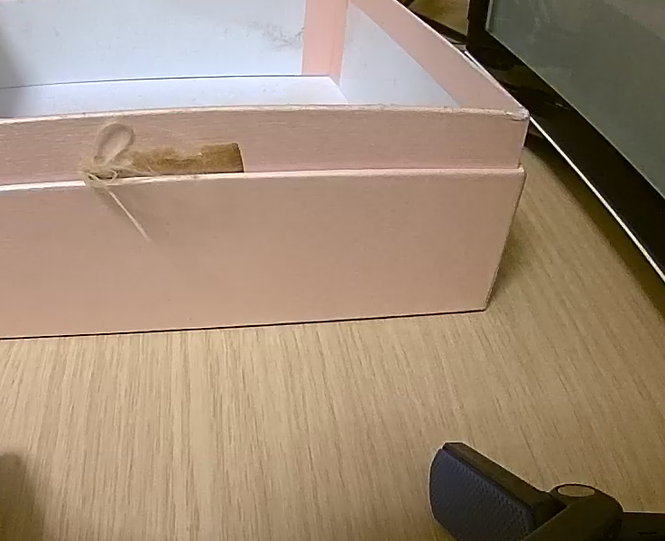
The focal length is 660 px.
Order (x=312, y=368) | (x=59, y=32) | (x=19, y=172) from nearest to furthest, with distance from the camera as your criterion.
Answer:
(x=19, y=172) < (x=312, y=368) < (x=59, y=32)

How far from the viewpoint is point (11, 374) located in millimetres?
167

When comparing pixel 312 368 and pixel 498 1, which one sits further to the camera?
pixel 498 1

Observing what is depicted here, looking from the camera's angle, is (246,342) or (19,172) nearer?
(19,172)

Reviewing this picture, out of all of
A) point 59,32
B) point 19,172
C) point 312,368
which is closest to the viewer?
point 19,172

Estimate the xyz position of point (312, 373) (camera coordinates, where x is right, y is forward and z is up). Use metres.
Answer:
(-0.005, 0.182, -0.028)

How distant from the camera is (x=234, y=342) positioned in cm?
18.7

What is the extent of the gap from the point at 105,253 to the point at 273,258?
45 millimetres

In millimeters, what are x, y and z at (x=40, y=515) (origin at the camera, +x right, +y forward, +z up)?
(-64, 134, -55)

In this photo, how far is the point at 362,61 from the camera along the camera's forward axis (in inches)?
11.94

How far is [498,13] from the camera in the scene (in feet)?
1.08

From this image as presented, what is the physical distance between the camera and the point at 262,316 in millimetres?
192

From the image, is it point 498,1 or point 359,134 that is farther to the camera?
point 498,1

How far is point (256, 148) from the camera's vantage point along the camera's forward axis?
0.16 m

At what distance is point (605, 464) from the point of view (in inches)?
6.59

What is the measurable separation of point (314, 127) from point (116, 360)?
8.2 cm

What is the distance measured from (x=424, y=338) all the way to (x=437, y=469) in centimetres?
6.9

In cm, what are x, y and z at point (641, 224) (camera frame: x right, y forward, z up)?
(10.8, 21.7, 1.6)

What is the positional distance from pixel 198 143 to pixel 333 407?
0.245 feet

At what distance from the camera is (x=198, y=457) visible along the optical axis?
155 mm

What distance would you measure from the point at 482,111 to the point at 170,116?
0.08m

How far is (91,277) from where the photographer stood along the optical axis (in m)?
0.17

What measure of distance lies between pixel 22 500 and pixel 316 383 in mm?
81
